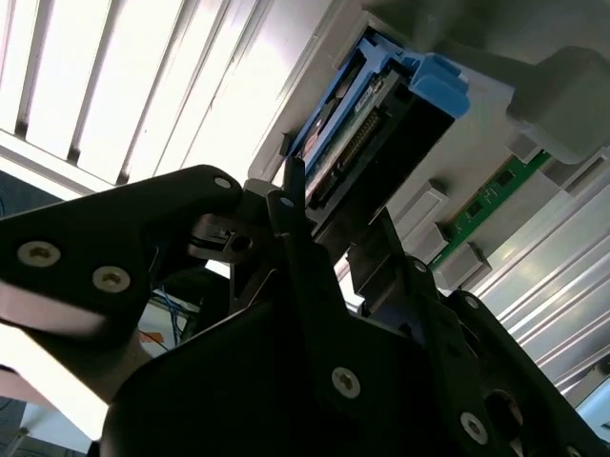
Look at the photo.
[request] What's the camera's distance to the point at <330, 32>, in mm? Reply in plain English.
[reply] From where the picture was taken, the point at <330, 32> is about 237 mm away.
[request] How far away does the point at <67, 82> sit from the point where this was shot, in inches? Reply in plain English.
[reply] The z-distance from the camera to the point at <67, 82> is 10.3 in.
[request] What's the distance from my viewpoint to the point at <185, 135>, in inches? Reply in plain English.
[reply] From the lens, the point at <185, 135> is about 11.0 in away.
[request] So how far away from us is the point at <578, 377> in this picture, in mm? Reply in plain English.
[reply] The camera is separated from the point at <578, 377> by 397 mm.
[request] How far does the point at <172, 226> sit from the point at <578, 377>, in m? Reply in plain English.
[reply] The straight-line distance between the point at <578, 377> and the point at <172, 226> is 0.474 m.
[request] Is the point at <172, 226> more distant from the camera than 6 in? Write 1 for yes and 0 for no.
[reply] 0
